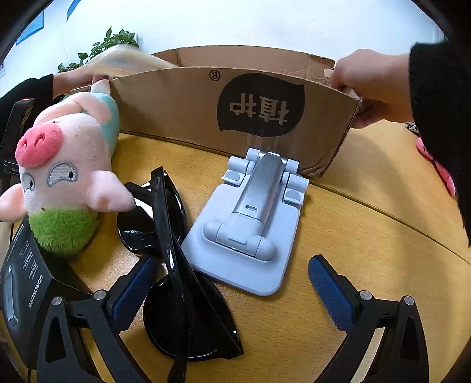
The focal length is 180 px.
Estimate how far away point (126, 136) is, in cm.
22.2
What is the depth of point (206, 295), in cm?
10.2
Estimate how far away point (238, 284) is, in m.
0.102
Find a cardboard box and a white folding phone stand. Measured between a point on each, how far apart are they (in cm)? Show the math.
Cardboard box: at (229, 99), depth ≈ 13.9 cm
White folding phone stand: at (239, 241), depth ≈ 10.7 cm
Offset in the image plane ≈ 11.4 cm
Depth offset = 13.9 − 10.7 = 3.2 cm
Straight-line distance = √(offset in the image plane² + depth offset²) = √(11.4² + 3.2²) = 11.8 cm
